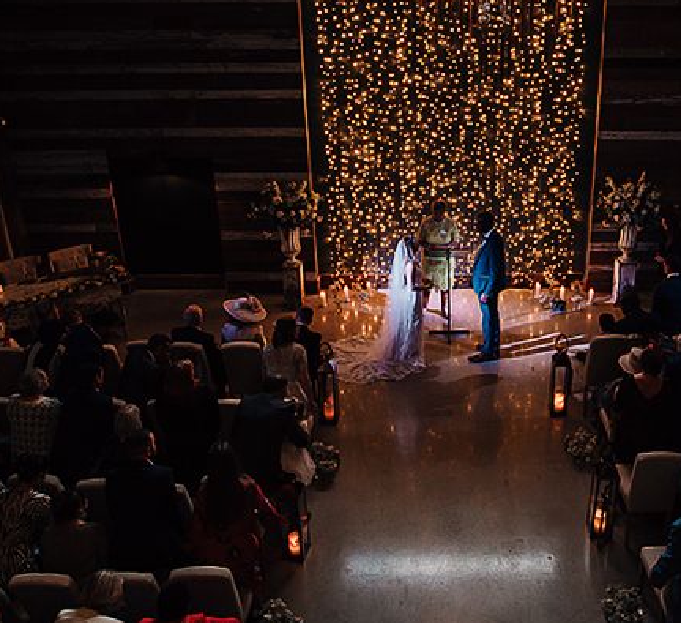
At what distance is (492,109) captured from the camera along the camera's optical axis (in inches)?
385

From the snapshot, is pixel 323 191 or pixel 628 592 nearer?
pixel 628 592

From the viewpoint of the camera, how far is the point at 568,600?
5627 millimetres

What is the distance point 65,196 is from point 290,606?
686 cm

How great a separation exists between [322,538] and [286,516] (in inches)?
18.0

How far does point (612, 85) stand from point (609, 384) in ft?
14.4

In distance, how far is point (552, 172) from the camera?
10.0 metres

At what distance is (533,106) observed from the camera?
31.9 feet

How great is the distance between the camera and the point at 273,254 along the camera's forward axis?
34.8ft

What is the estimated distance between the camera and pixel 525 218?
10279mm

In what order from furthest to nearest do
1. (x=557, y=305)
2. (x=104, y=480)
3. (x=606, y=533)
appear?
(x=557, y=305) → (x=606, y=533) → (x=104, y=480)

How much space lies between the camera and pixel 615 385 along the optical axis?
618cm

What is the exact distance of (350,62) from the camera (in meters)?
9.63

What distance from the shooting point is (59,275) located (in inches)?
387

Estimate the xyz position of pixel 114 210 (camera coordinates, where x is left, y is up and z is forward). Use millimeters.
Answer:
(3005, 1346, 10567)

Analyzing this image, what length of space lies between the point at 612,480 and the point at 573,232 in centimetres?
496

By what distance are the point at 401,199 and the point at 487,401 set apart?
3.26 m

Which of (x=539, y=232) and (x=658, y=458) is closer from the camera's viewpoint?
(x=658, y=458)

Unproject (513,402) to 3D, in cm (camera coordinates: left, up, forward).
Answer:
(-170, -89, 802)

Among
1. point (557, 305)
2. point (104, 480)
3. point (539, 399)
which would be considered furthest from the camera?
point (557, 305)

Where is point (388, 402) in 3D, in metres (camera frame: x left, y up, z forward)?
(-0.48, -0.90, 8.12)

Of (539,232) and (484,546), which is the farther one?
(539,232)

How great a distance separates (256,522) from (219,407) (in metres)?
1.39
